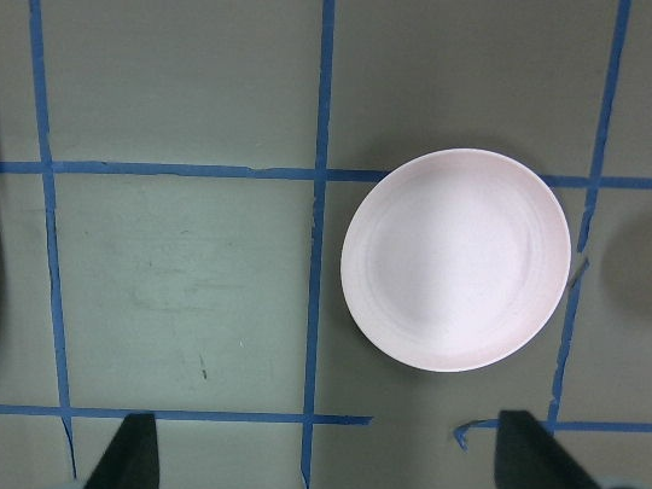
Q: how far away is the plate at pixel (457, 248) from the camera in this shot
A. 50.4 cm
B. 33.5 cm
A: A
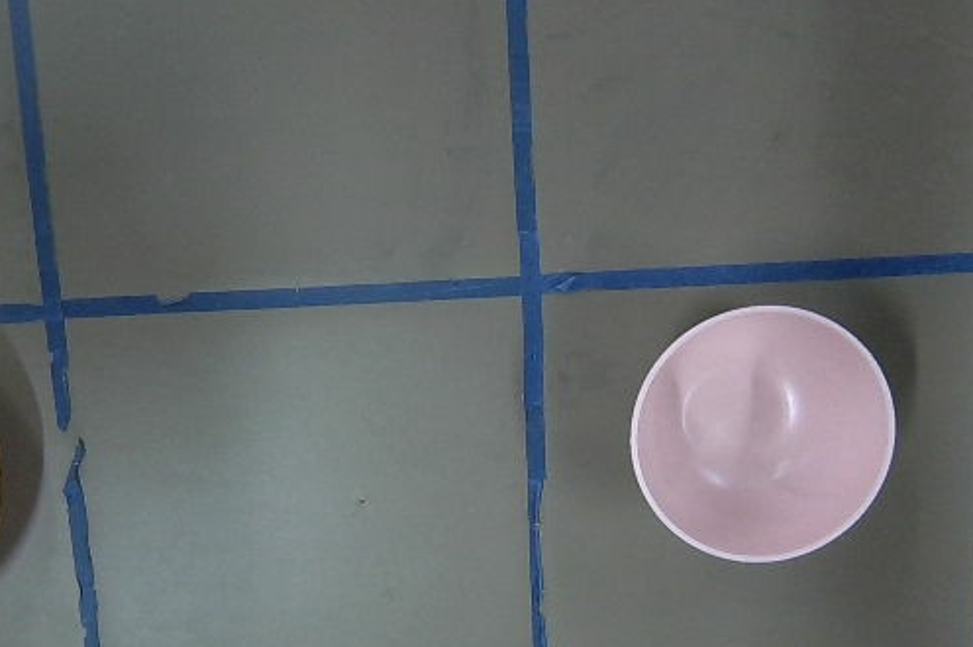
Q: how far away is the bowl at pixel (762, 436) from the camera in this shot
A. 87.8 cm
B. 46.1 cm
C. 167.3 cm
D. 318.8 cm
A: B
